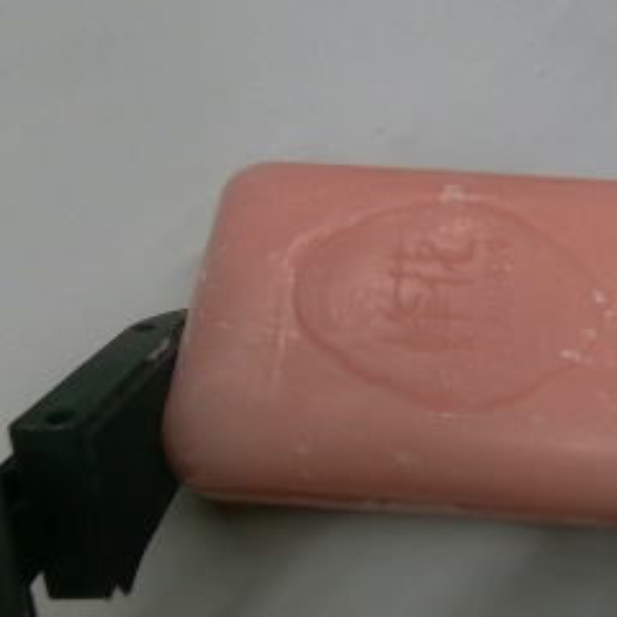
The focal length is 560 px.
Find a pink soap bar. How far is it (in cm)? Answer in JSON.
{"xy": [446, 353], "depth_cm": 7.1}
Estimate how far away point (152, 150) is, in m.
0.127
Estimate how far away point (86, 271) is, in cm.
11.4
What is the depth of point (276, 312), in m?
0.074
